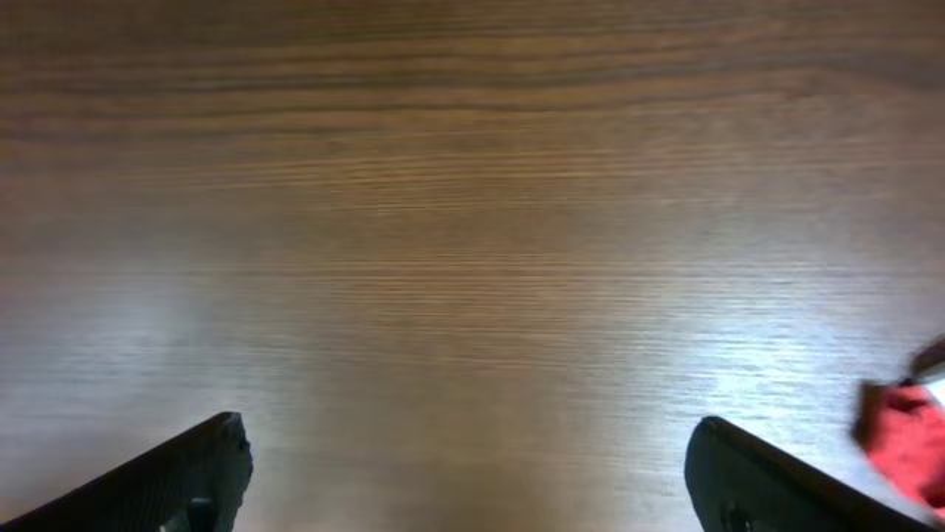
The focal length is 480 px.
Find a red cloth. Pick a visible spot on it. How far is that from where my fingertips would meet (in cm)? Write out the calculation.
Where the fingertips would meet: at (467, 440), depth ≈ 9.5 cm
Red cloth: at (904, 449), depth ≈ 20.9 cm
Ahead = object depth - fingertip depth = 20.9 - 9.5 = 11.4 cm
Right of the fingertips ≈ 19.2 cm
Down from the fingertips ≈ 4.7 cm
Distance = √(ahead² + right² + down²) = √(11.4² + 19.2² + 4.7²) = 22.8 cm
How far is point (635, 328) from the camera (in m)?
0.224
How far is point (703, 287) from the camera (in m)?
0.214
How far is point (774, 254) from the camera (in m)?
0.205
